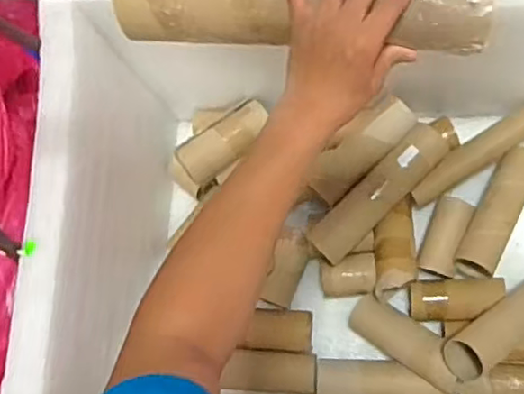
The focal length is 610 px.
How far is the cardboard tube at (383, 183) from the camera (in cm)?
117.6
